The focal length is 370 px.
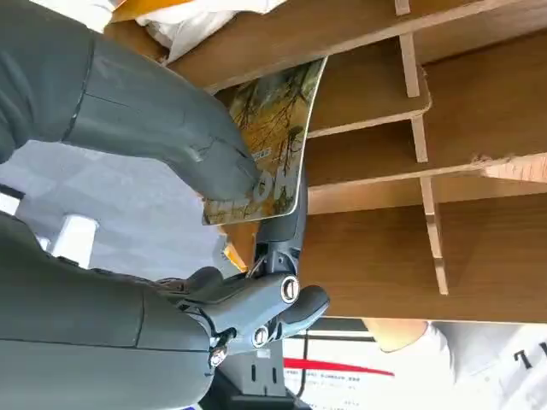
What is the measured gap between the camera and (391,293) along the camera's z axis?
226mm

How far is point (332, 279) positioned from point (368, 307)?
0.102 feet

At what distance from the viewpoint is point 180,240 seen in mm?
3129

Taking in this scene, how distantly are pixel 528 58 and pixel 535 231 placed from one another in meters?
0.092

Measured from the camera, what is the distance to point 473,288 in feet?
0.664

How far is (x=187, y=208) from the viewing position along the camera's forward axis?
97.09 inches

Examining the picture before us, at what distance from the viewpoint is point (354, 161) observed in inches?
6.51

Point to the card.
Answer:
(272, 141)

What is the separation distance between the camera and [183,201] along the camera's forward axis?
7.725 ft

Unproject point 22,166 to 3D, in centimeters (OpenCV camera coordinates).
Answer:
(-153.2, -23.3, 215.6)

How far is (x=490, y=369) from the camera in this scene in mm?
668

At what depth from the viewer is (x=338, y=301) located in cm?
24.2

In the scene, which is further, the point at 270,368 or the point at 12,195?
the point at 12,195

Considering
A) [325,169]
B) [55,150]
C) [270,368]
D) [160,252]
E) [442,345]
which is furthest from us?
[160,252]

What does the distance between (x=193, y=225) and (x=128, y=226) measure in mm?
608

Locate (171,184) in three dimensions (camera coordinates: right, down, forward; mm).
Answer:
(-607, -119, 2162)

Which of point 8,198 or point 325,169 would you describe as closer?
point 325,169

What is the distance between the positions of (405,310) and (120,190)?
234.5cm
